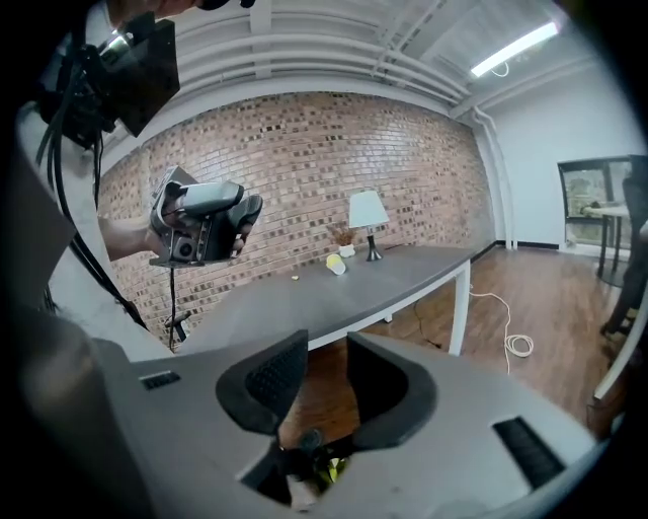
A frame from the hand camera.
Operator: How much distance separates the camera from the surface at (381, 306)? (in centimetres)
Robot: approximately 38.5cm
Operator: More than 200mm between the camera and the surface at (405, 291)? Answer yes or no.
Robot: yes
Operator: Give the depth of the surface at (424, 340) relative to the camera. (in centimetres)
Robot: approximately 97.3cm
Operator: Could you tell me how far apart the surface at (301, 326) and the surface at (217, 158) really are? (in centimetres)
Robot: approximately 140.9cm
